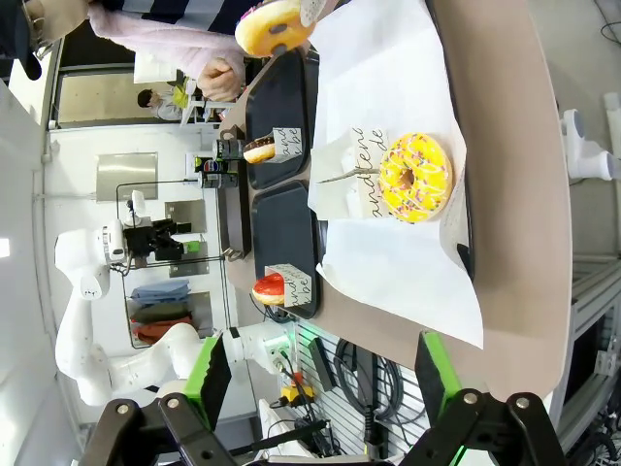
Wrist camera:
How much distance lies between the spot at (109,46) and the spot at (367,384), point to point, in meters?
4.846 m
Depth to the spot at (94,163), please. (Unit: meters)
3.381 m
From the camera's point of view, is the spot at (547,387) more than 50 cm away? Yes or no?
no
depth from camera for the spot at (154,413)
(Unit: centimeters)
10.3 cm
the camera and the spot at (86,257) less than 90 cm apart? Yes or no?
yes
